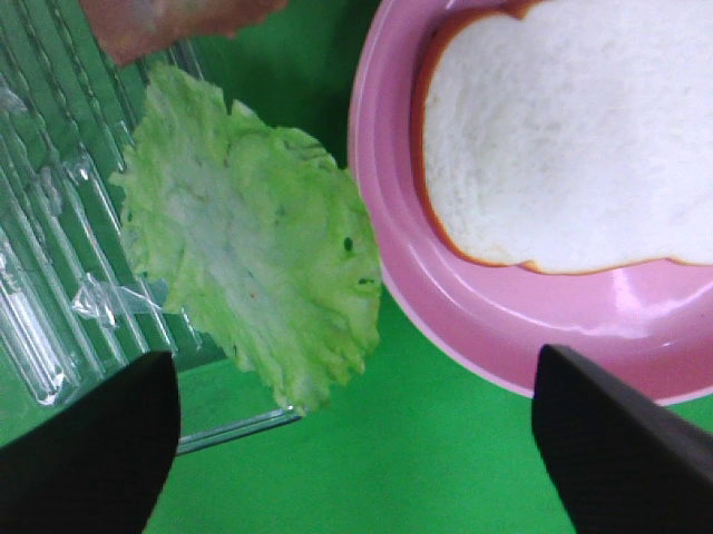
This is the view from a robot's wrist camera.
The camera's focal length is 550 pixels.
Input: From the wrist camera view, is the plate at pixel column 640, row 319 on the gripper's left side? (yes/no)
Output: No.
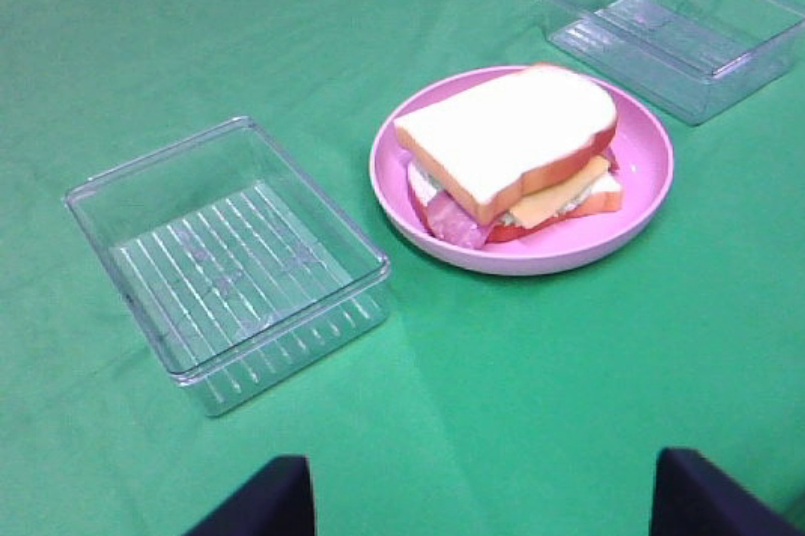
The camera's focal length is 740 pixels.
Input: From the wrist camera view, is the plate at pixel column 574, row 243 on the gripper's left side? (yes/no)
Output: No.
